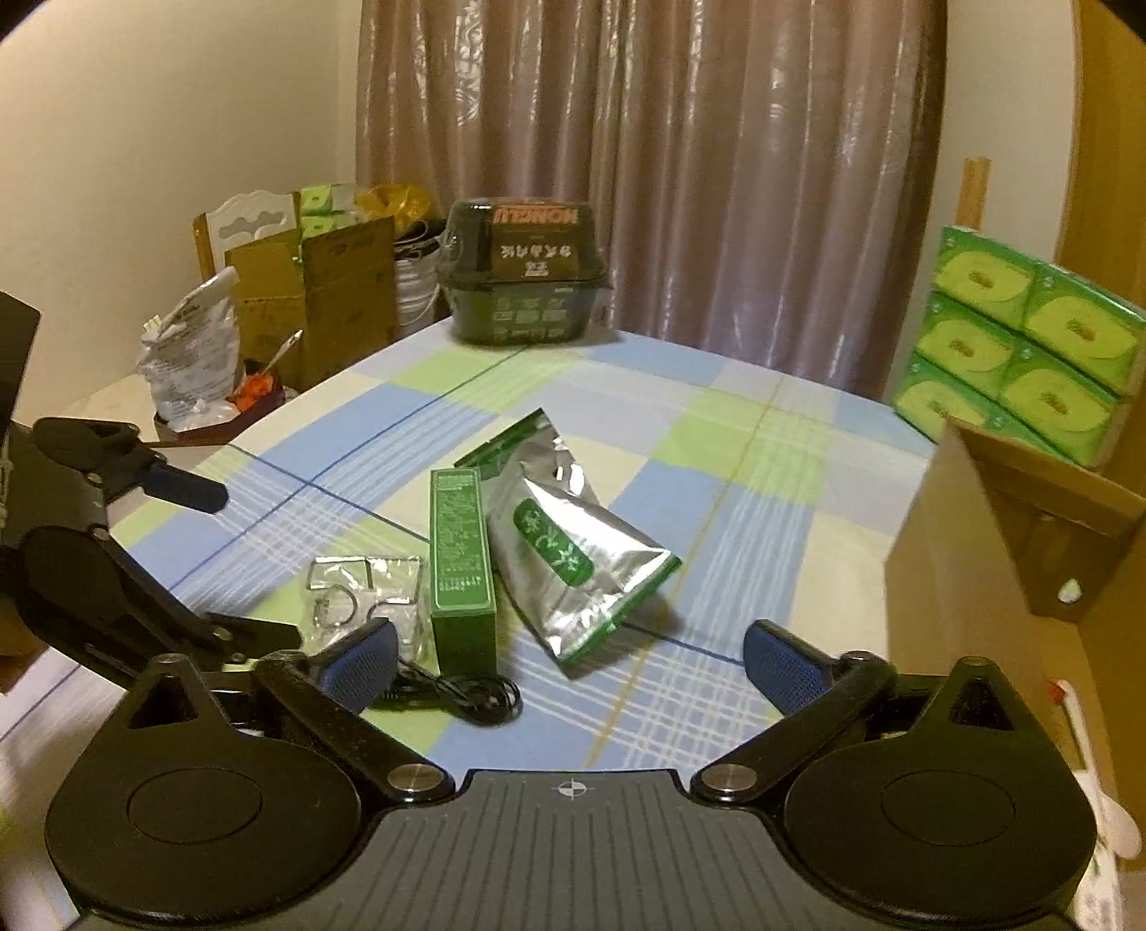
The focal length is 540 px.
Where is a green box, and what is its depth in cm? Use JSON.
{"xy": [463, 606], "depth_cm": 24.2}
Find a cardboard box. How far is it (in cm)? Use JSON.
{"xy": [957, 548], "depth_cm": 22.4}
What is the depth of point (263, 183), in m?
1.384
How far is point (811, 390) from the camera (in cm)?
60.8
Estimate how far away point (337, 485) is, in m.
0.398
